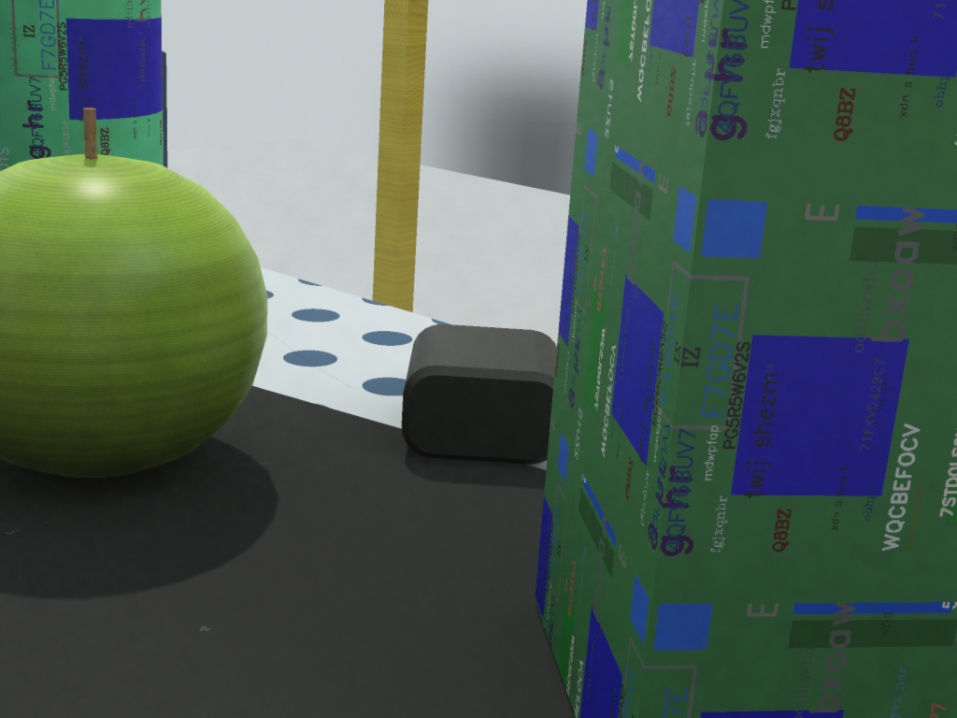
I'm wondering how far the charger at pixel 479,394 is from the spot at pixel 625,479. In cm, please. 12 centimetres
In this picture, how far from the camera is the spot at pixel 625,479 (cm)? 17 centimetres
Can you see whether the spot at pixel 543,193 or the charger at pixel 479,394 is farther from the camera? the spot at pixel 543,193
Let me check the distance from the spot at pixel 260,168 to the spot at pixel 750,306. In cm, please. 568 centimetres
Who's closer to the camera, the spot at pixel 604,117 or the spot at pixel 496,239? the spot at pixel 604,117
